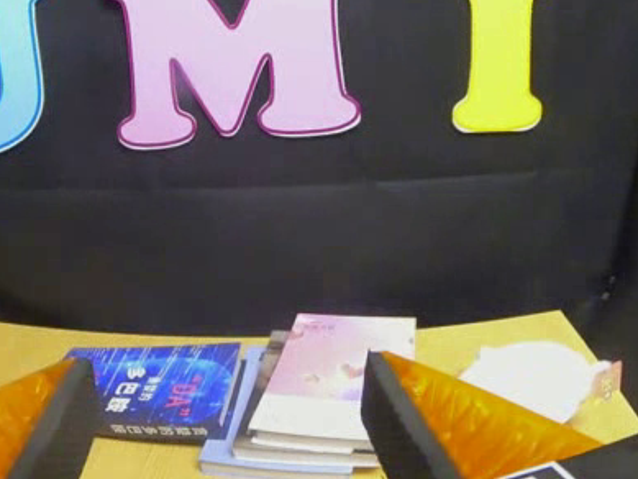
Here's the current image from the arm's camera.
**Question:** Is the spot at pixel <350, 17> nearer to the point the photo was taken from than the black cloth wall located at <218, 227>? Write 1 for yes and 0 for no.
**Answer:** 1

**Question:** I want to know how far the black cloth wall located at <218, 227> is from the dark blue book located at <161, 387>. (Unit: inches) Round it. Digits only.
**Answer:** 13

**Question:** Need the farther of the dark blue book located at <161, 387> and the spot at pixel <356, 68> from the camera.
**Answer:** spot at pixel <356, 68>

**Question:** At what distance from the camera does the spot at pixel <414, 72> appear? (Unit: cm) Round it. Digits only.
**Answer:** 77

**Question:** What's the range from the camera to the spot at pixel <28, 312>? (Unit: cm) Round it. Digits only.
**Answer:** 89

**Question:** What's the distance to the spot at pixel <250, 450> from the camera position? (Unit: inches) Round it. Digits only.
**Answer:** 21

